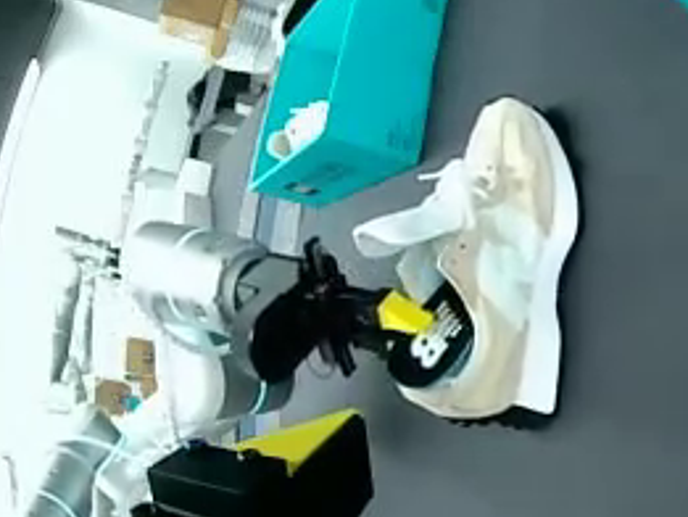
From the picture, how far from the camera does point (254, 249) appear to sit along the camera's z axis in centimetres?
53.5

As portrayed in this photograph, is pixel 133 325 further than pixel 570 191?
Yes

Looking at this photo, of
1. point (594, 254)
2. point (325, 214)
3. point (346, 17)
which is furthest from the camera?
point (325, 214)

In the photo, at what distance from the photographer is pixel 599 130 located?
0.422m

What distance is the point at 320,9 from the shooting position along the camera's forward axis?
0.886 meters

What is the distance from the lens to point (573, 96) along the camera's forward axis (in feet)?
1.512

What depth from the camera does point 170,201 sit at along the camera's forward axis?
13.943 feet

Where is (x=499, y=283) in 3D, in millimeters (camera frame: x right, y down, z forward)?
(119, 20, 414)

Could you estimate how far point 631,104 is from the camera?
393mm

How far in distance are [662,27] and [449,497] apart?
0.504 meters

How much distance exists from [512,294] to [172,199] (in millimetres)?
4138

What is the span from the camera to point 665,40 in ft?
1.204

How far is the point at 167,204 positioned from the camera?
4.246 metres

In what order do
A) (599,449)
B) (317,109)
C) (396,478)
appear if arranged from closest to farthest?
(599,449) < (396,478) < (317,109)

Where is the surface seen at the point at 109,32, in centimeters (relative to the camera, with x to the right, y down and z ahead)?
(-244.2, -197.0, 471.1)

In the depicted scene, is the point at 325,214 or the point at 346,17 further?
the point at 325,214

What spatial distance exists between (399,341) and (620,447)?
19.4 cm

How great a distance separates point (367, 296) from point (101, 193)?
15.725 ft

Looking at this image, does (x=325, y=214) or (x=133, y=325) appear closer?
(x=325, y=214)

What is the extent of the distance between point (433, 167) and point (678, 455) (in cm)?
45.3

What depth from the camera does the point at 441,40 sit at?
725mm

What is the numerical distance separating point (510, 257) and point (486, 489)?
23.7 cm

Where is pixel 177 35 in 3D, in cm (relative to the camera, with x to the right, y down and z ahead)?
(-102.6, -116.9, 287.1)
